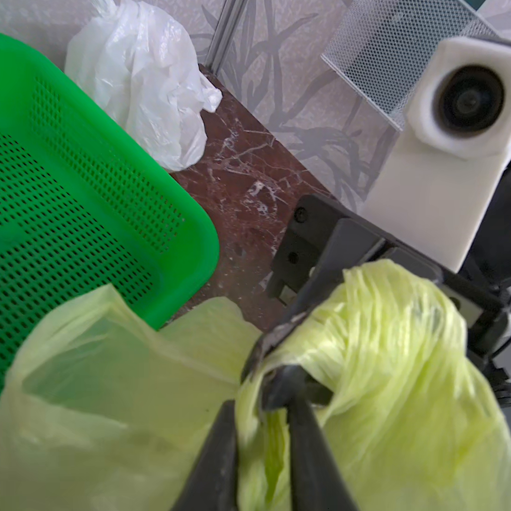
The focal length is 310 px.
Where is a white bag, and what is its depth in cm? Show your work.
Position in the image: (133, 66)
Opposite edges: (95, 102), (174, 19)
Size in the image = √((174 - 95)² + (102 - 19)²) = 115 px
Actual size ≈ 14.0 cm
Depth = focal length × actual size / size in the image = 310 × 14.0 / 115 = 37.7 cm
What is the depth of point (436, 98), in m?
0.112
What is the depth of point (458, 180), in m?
0.119
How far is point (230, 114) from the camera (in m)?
0.706
